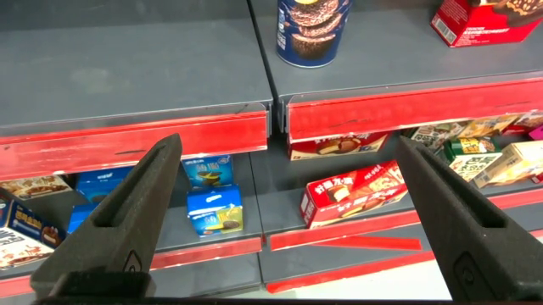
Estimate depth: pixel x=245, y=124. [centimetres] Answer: Roughly 26 centimetres
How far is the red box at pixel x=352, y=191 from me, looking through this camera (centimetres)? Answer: Roughly 55 centimetres
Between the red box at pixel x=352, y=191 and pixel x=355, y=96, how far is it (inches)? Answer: Roughly 13 inches
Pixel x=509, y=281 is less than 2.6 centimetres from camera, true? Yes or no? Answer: No
